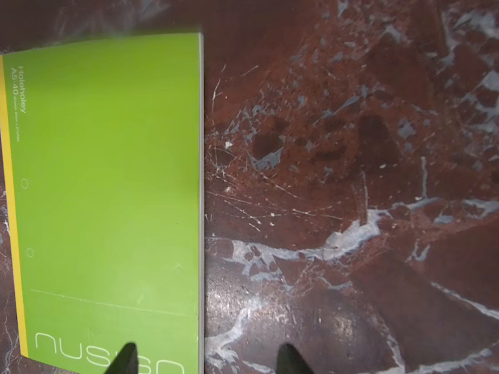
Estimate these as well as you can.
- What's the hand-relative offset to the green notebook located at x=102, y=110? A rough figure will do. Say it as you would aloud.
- Seven centimetres left, five centimetres up, twelve centimetres forward.
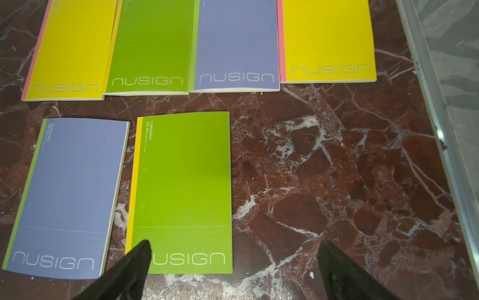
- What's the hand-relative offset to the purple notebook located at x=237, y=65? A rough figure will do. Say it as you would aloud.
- Zero centimetres right, eight centimetres up, twenty-four centimetres forward.
